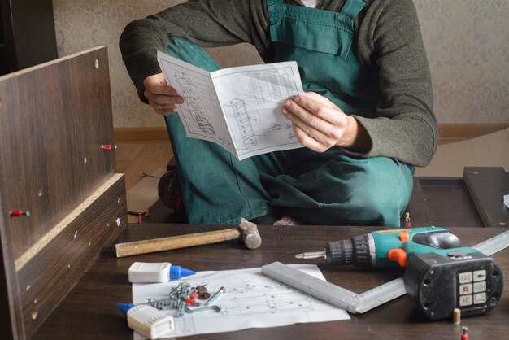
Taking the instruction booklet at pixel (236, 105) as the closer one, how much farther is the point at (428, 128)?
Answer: about 0.29m
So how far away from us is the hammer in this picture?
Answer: about 1.76m
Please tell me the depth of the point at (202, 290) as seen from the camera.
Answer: about 1.57m
